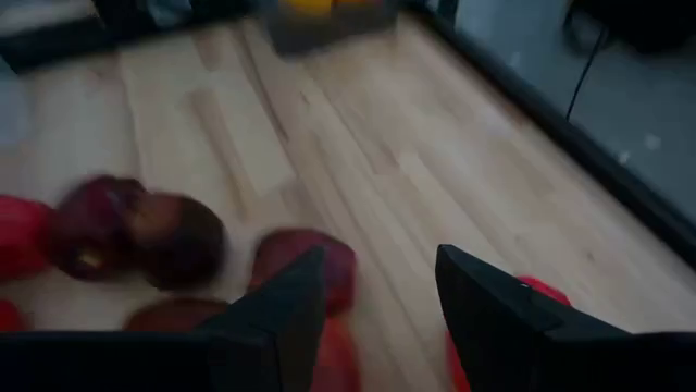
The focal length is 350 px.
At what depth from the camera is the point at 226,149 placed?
1.186 ft

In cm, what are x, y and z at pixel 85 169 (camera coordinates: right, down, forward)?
(-26.4, -2.9, 34.8)

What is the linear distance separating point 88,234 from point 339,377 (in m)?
0.200

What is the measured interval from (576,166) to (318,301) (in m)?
0.348

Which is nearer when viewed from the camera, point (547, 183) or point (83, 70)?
point (547, 183)

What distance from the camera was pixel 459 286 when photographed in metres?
0.088

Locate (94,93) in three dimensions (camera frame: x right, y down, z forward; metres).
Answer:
(-0.302, -0.124, 0.412)

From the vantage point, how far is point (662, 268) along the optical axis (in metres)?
0.284

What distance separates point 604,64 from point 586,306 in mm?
1958

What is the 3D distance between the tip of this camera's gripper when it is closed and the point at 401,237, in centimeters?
19.7

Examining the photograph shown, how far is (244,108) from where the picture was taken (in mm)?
396

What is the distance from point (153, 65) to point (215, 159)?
0.623 feet

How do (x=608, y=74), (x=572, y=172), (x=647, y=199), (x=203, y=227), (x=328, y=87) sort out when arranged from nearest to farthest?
(x=203, y=227), (x=647, y=199), (x=572, y=172), (x=328, y=87), (x=608, y=74)

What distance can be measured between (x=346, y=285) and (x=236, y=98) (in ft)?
0.894

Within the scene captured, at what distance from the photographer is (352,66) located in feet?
1.422

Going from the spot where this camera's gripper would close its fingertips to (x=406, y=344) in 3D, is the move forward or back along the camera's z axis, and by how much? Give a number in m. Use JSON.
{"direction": "forward", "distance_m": 0.146}

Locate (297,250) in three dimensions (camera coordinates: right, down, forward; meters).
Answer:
(-0.035, 0.034, 0.234)

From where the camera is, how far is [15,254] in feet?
0.863

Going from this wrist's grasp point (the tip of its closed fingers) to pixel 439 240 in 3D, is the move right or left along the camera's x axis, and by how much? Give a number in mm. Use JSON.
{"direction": "right", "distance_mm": 65}

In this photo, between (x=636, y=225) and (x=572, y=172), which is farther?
(x=572, y=172)

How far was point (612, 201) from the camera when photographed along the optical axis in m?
0.320

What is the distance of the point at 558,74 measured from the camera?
1.718 metres

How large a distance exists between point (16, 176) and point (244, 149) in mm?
221

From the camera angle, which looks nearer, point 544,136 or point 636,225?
point 636,225

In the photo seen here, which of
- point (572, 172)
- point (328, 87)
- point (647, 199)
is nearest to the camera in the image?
point (647, 199)

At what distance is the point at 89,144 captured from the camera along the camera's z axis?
0.367 m

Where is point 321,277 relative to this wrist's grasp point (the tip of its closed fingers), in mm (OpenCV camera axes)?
(-18, 2, -17)
